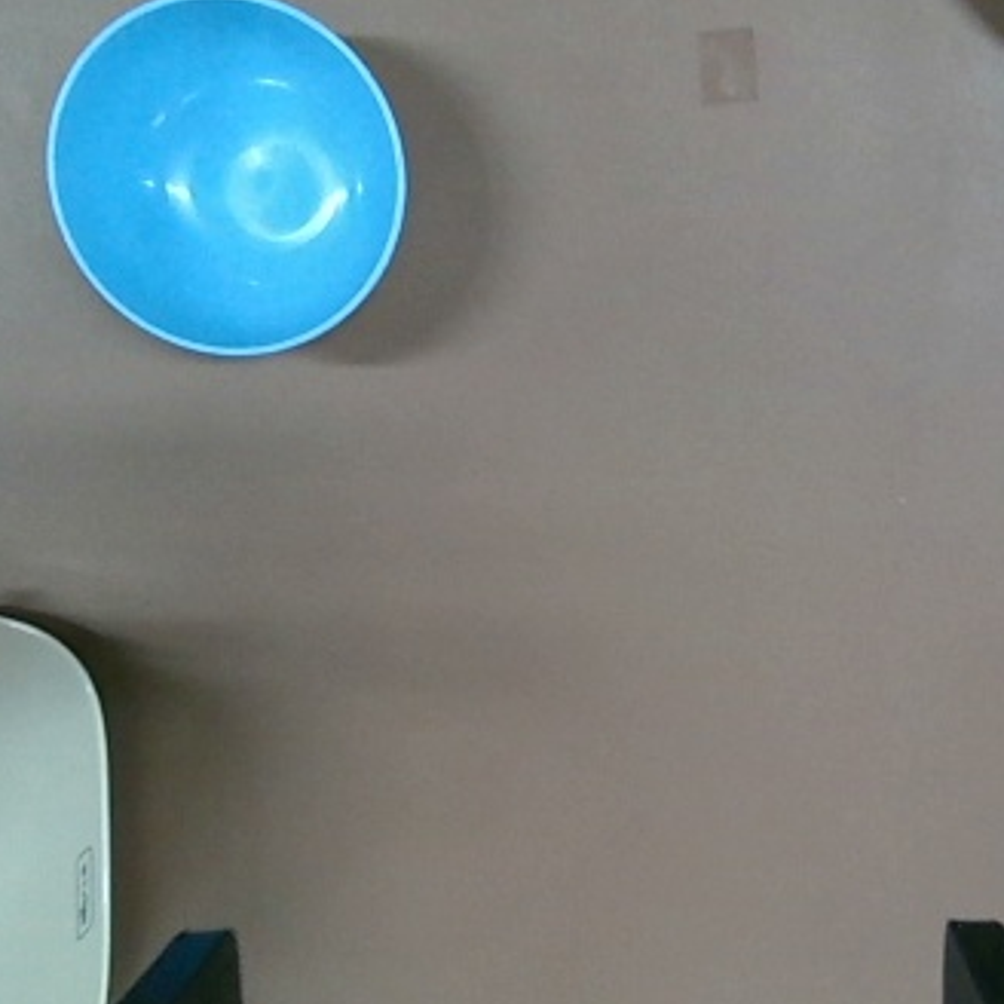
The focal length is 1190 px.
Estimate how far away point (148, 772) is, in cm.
54.8
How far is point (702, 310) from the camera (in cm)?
51.2
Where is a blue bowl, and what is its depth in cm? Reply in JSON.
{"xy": [224, 157], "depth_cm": 48.4}
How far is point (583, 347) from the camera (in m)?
0.514
